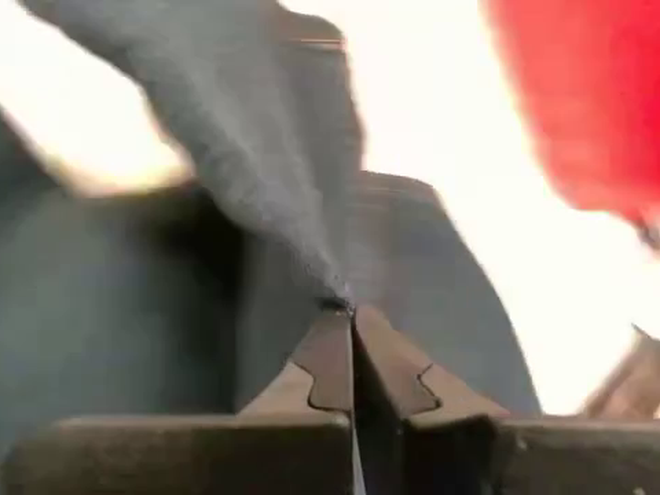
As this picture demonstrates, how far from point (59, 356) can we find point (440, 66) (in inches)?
11.72

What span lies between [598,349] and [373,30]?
0.34m

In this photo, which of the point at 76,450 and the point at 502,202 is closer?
the point at 76,450

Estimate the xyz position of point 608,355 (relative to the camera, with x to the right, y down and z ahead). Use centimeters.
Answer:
(25.2, 9.8, 41.6)

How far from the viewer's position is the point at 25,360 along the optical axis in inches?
7.03

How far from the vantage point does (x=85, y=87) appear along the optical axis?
208mm

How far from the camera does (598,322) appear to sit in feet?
1.34

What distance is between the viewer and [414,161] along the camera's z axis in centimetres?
30.8

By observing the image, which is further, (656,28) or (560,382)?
(560,382)

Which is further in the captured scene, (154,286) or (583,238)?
(583,238)

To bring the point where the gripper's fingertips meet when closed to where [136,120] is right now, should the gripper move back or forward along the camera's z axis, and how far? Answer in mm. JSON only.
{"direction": "forward", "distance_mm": 109}

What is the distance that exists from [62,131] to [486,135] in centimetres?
28.4

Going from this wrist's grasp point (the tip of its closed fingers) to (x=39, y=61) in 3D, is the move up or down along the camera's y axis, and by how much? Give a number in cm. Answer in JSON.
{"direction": "up", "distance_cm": 10.6}

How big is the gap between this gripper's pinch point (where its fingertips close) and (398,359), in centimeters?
3.5

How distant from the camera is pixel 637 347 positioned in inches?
16.98

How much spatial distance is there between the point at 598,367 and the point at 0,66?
48.4 cm

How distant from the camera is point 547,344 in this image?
0.37m

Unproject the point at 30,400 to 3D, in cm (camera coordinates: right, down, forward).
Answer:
(-12.5, 6.4, 17.7)

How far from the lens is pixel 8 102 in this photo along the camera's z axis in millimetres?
192

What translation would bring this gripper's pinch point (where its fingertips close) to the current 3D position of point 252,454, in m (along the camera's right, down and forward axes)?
(-0.010, -0.003, -0.075)

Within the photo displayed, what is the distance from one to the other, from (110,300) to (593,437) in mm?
201

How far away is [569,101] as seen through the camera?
1.071ft

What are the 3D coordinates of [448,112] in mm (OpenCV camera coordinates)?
(85, -98, 325)

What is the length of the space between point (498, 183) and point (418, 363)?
1.004 ft

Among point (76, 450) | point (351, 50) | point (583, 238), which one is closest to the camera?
point (76, 450)

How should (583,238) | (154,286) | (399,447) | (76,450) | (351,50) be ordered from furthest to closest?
(583,238), (351,50), (154,286), (399,447), (76,450)

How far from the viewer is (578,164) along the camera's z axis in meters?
0.35
